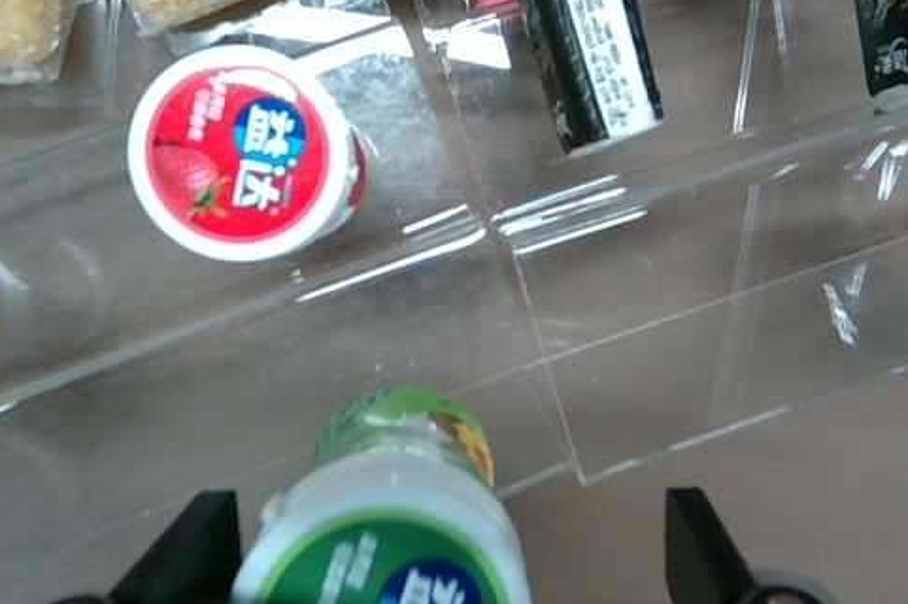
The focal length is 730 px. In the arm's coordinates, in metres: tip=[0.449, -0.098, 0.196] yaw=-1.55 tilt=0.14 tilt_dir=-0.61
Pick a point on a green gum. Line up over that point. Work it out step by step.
Green gum: at (378, 593)
Where the gripper would land: (459, 496)
Gap right in the image ~ -0.014 m
Gap up in the image ~ -0.006 m
Image right, in the arm's axes = (cos(yaw), sin(yaw)) = (cos(-1.55), sin(-1.55)) = (0.021, -1.000)
Image up, in the arm's axes = (-sin(yaw), cos(yaw)) = (1.000, 0.021)
Move = gap right * image right + gap up * image up = -0.014 * (0.021, -1.000) + (-0.006) * (1.000, 0.021) = (-0.006, 0.014) m
Target = tip + move = (0.449, -0.098) + (-0.006, 0.014) = (0.443, -0.084) m
Length of the move = sqrt((-0.006)**2 + 0.014**2) = 0.015 m
Lined up already (within 0.02 m)? 0.015 < 0.02, so yes
